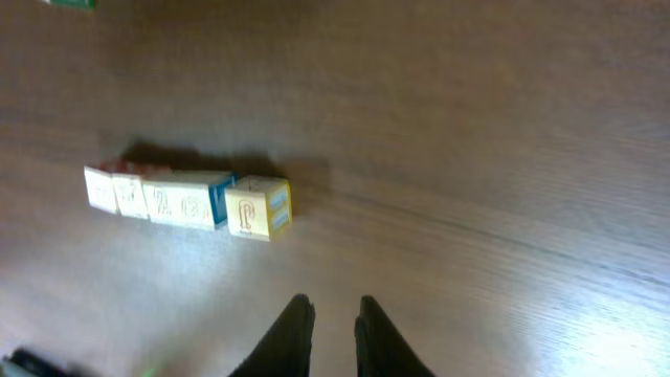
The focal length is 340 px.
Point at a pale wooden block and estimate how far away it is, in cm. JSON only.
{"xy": [259, 195], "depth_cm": 20.7}
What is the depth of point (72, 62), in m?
0.270
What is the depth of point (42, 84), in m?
0.291
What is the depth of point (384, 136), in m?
0.196
